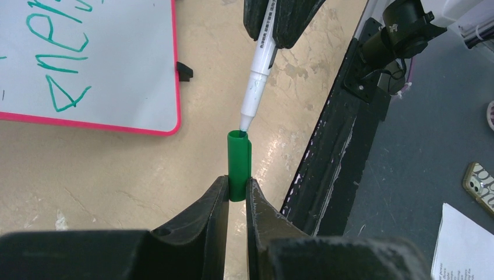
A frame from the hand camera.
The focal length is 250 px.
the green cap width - 1.2cm
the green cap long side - 4.0cm
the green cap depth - 13.3cm
